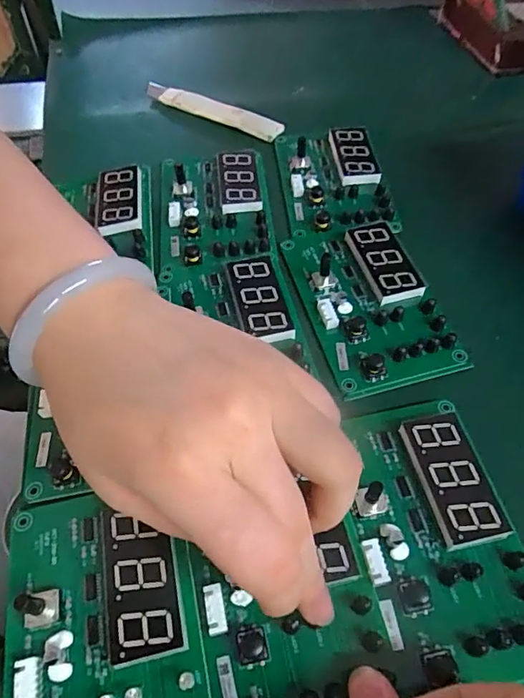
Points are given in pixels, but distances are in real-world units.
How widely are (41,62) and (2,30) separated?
0.073 m

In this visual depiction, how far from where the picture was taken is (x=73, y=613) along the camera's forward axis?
0.200m

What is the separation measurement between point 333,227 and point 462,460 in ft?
0.581

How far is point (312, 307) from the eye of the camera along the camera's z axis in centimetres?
29.6

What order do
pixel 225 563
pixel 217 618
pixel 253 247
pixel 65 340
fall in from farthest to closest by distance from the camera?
1. pixel 253 247
2. pixel 217 618
3. pixel 65 340
4. pixel 225 563

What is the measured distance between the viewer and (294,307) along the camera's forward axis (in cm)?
29.4

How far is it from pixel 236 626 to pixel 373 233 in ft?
0.779

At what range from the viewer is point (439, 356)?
0.278m

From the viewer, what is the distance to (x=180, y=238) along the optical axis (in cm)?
33.1

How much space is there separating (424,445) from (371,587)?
70mm

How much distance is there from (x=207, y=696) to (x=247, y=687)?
0.015 meters

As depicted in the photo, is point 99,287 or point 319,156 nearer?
point 99,287

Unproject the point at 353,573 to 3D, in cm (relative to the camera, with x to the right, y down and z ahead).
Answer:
(3.8, 9.2, 20.1)

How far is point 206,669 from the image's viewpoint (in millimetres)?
189

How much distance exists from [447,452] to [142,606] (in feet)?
0.495

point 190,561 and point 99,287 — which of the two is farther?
point 190,561

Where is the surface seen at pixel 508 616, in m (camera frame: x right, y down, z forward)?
(0.102, 0.110, 0.201)

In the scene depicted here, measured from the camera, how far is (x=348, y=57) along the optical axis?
0.516 metres

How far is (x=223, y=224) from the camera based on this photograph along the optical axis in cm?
33.5

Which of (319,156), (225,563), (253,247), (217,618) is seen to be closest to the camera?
(225,563)

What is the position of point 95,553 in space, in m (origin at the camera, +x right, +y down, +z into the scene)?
(-0.073, 0.089, 0.213)

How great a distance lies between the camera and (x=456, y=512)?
217 mm
